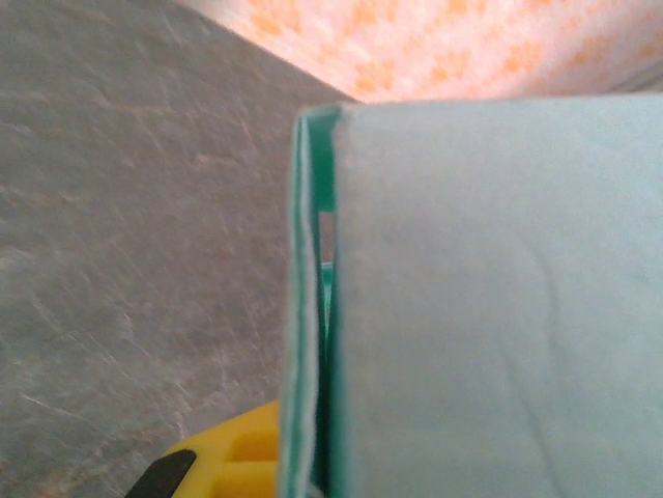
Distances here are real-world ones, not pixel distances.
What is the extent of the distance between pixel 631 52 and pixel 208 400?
64.0 cm

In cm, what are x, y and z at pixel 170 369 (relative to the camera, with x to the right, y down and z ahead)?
(-8.4, 6.4, 21.8)

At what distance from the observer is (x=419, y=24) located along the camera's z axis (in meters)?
0.411

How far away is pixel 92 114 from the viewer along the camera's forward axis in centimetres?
24.2

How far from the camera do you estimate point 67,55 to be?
245mm

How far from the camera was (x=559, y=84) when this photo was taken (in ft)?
1.820

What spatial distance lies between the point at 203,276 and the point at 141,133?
0.101 meters

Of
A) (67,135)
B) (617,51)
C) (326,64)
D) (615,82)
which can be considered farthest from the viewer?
(615,82)

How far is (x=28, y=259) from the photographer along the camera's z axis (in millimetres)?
191

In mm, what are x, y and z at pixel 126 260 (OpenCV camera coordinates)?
(-110, 6, 224)

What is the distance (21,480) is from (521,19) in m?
0.545

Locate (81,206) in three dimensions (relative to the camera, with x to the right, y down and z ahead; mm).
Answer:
(-132, -23, 217)

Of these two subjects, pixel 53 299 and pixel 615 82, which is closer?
pixel 53 299

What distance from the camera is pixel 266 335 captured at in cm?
27.1

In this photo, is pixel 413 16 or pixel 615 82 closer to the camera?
pixel 413 16

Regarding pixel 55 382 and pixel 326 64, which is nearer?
pixel 55 382

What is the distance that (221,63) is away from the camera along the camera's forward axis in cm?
34.3

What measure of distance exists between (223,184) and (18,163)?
12.1 centimetres

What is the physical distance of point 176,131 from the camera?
28.2 centimetres

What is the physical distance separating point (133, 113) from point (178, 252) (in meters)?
0.098

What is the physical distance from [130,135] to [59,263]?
96 millimetres

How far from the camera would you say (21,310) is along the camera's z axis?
0.596 feet

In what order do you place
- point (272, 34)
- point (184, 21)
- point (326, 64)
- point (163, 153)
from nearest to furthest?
point (163, 153) → point (184, 21) → point (272, 34) → point (326, 64)
